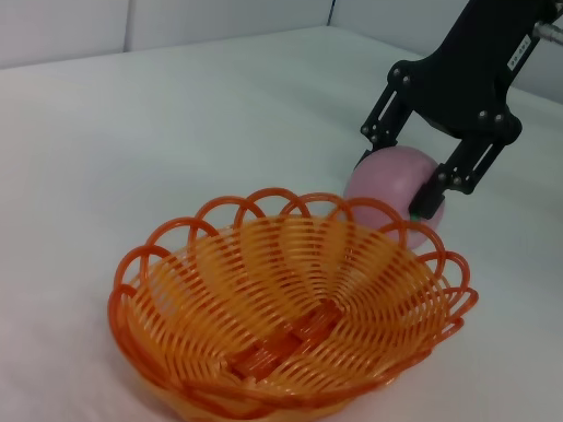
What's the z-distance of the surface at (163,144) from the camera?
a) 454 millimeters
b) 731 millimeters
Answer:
a)
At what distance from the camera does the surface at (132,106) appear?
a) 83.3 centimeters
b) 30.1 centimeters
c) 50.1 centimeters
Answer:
c)
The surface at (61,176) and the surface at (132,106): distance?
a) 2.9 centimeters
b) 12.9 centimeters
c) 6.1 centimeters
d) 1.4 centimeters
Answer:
b)
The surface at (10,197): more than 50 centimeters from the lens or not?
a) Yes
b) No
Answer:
b)
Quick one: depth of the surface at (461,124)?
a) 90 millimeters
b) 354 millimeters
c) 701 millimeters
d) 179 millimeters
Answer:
b)
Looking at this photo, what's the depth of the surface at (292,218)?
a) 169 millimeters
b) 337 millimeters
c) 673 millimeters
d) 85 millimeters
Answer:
b)
